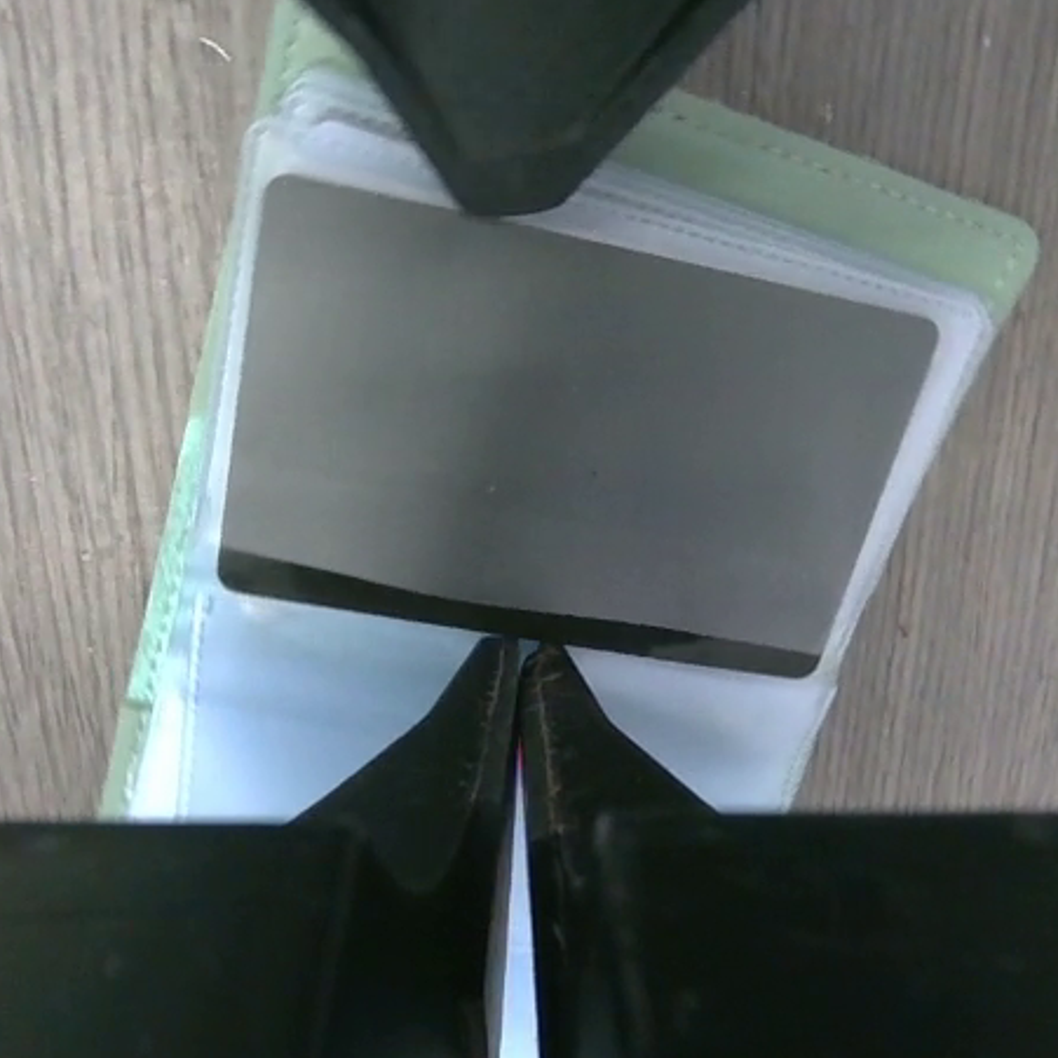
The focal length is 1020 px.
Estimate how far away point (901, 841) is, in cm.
3.4
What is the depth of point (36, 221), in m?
0.13
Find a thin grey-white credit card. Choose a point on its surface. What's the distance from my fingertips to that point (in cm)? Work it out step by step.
Where the fingertips would meet: pixel (514, 661), depth ≈ 14.9 cm
Thin grey-white credit card: pixel (571, 430), depth ≈ 13.1 cm
Ahead = object depth - fingertip depth = 13.1 - 14.9 = -1.8 cm
Right of the fingertips ≈ 0.8 cm
Down from the fingertips ≈ -3.2 cm
Straight-line distance = √(ahead² + right² + down²) = √((-1.8)² + 0.8² + (-3.2)²) = 3.8 cm
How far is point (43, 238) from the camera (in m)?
0.13
